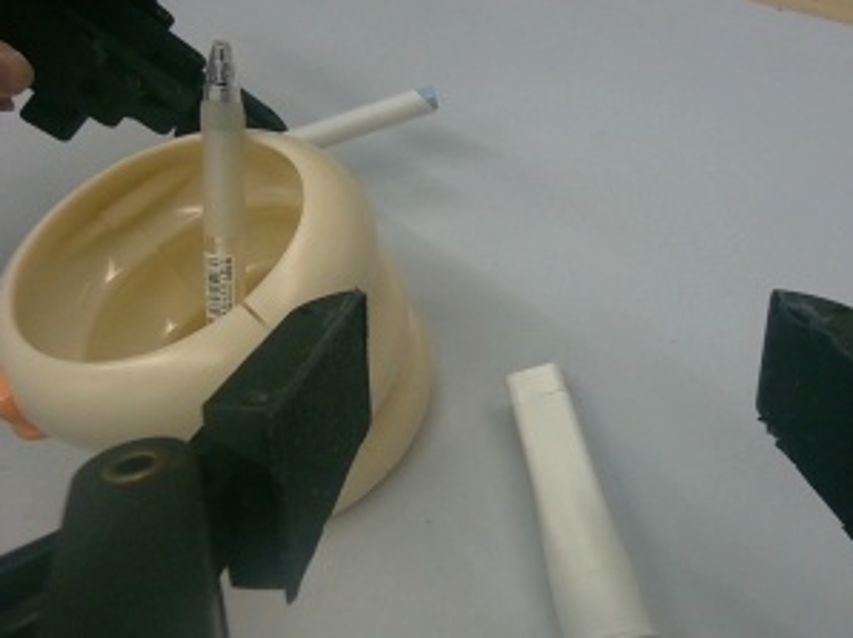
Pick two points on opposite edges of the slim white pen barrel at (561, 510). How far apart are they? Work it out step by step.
Physical size ≈ 1.9 cm
Edges: (539, 519), (601, 497)
Size in pixels = √((601 − 539)² + (519 − 497)²) = 66 px
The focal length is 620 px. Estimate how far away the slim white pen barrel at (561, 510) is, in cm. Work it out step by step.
Depth = focal length × physical size ÷ size in pixels = 620 × 1.9 ÷ 66 = 17.8 cm
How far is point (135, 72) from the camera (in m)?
0.230
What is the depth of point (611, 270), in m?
0.256
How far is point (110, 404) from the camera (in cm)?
13.5
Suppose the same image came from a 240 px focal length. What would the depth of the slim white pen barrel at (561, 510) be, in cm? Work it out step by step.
Depth = focal length × physical size ÷ size in pixels = 240 × 1.9 ÷ 66 = 6.9 cm
